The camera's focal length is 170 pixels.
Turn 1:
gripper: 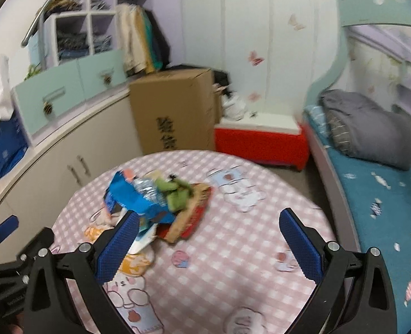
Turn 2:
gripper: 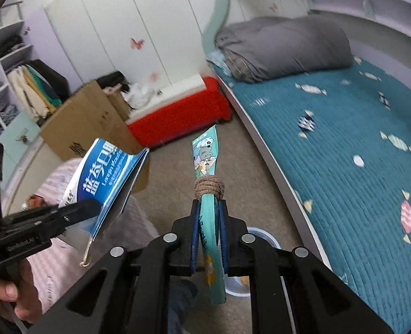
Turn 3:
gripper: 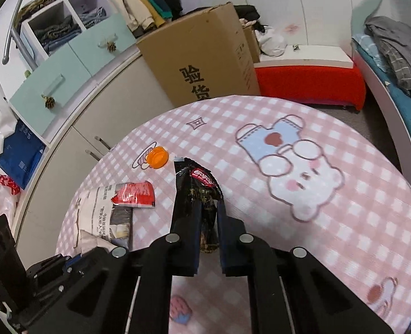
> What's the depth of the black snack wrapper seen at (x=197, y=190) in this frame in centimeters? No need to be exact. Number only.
12
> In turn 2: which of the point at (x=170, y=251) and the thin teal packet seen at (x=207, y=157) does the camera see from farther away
thin teal packet seen at (x=207, y=157)
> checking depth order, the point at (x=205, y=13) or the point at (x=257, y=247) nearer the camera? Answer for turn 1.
point at (x=257, y=247)
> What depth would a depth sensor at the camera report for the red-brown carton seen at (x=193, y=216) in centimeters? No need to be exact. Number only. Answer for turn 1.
25
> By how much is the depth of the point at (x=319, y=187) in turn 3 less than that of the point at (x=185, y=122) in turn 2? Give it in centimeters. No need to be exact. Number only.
118
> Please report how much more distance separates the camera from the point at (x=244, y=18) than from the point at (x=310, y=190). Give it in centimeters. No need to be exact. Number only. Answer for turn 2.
62
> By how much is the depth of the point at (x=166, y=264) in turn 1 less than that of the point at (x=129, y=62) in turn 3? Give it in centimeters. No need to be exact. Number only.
45
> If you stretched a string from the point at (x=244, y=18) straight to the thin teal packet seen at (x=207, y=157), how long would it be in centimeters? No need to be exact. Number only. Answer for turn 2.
154
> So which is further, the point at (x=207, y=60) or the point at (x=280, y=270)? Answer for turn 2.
point at (x=207, y=60)
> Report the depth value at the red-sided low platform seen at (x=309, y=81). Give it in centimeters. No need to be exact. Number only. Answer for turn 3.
85
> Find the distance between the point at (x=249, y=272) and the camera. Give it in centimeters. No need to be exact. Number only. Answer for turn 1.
21
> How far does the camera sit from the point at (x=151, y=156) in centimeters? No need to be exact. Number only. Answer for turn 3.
23
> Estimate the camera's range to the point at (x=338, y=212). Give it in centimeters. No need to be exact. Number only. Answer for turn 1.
67
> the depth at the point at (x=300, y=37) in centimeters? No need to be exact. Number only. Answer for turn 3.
86
